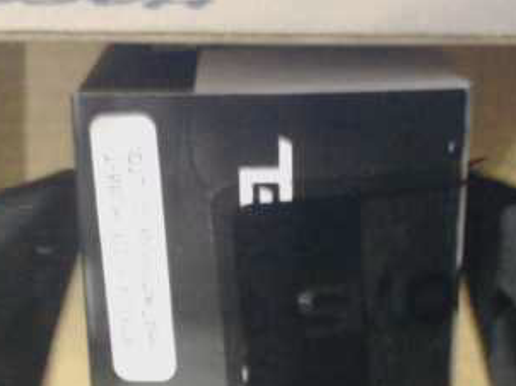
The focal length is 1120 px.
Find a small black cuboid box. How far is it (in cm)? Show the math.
Position in the image: (272, 193)
Endpoints: (85, 279), (456, 283)
Size in the image = sqrt((456 - 85)^2 + (283 - 279)^2) = 371 px
True size ≈ 4.6 cm
Distance = focal length * true size / size in the image = 1120 * 4.6 / 371 = 13.9 cm
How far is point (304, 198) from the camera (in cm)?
13.2
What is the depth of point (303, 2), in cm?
14.1
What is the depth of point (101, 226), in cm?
13.5
